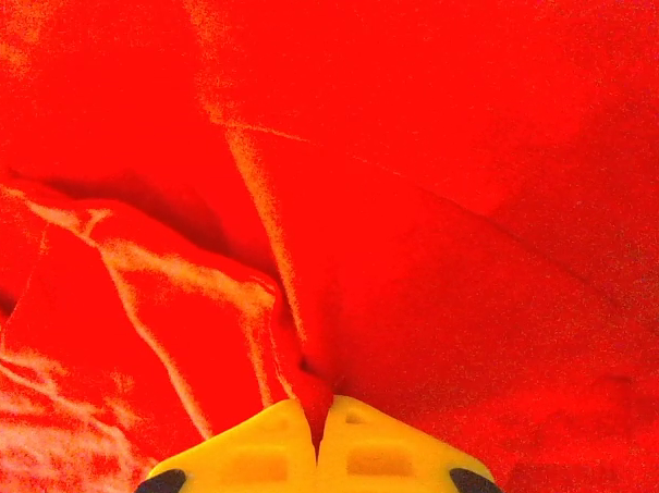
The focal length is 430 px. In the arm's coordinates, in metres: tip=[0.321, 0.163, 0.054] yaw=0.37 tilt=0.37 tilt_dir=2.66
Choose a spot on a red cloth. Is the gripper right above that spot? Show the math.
Red cloth: pixel (452, 218)
Spot straight below the gripper: (339, 373)
Error right in the image ≈ 0.030 m
Error up in the image ≈ 0.043 m
Image right, in the arm's axes = (cos(yaw), sin(yaw)) = (cos(0.37), sin(0.37)) = (0.932, 0.362)
Image up, in the arm's axes = (-sin(yaw), cos(yaw)) = (-0.362, 0.932)
Move = error right * image right + error up * image up = 0.030 * (0.932, 0.362) + 0.043 * (-0.362, 0.932) = (0.012, 0.051) m
New position = tip + move = (0.321, 0.163) + (0.012, 0.051) = (0.333, 0.214) m
Length of the move = sqrt(0.012^2 + 0.051^2) = 0.052 m
Lined up (within 0.02 m)? 0.052 >= 0.02, so no
